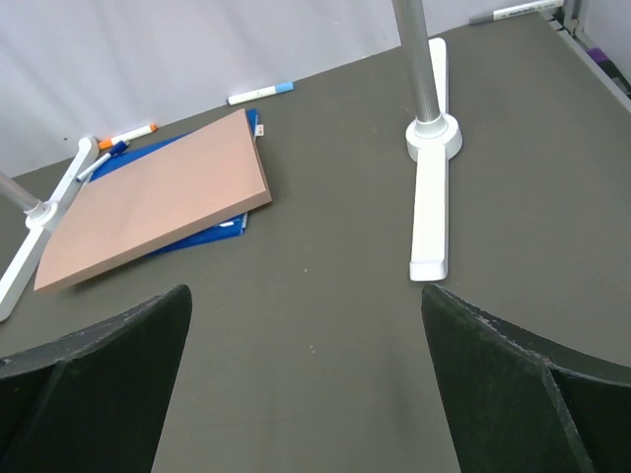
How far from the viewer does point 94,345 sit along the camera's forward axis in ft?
0.284

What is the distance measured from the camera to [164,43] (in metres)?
0.587

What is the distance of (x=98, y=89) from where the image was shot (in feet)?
2.107

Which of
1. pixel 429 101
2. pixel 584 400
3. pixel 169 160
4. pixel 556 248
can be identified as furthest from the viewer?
pixel 169 160

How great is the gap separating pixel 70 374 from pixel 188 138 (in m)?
0.589

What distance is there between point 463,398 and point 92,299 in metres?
0.500

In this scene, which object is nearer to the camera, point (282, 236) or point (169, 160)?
point (282, 236)

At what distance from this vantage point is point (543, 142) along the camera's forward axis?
40.1 centimetres

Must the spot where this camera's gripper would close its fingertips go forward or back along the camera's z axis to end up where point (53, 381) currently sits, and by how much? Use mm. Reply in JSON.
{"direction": "back", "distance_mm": 79}

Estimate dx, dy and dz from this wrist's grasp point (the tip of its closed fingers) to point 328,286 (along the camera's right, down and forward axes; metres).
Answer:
(0.017, 0.026, 0.235)

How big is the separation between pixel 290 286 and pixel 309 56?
0.398 m

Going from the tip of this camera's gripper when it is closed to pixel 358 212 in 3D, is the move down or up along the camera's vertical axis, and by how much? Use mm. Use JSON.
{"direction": "up", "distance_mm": 50}

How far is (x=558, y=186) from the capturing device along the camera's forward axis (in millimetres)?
365

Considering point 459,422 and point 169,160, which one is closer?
point 459,422

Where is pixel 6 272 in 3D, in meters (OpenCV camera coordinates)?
(-0.444, 0.047, 0.548)

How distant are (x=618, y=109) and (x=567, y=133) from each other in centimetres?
5.6

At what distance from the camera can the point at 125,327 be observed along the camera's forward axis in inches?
3.88

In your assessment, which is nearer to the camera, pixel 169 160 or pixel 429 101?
pixel 429 101

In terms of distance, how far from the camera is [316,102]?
0.580 meters

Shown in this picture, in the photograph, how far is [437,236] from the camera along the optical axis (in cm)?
35.1

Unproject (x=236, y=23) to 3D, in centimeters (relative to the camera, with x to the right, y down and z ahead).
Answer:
(-11.7, -32.1, 56.7)

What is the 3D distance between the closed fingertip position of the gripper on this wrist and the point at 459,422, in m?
0.068

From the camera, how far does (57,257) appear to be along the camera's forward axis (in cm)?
49.0

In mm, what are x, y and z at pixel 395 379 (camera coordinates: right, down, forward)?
(65, 113, 311)

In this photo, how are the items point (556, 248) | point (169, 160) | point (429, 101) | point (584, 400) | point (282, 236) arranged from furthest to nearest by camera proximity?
point (169, 160)
point (282, 236)
point (429, 101)
point (556, 248)
point (584, 400)

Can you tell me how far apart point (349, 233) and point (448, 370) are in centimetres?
29.9

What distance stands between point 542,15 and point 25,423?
682mm
